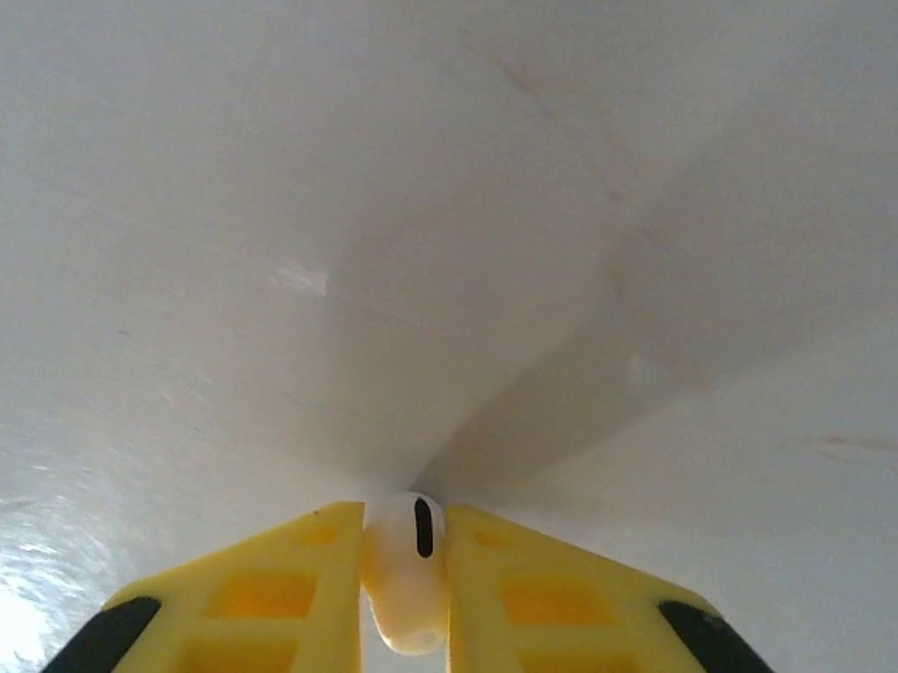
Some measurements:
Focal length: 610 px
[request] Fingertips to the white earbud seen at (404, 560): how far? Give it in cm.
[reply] roughly 0.8cm
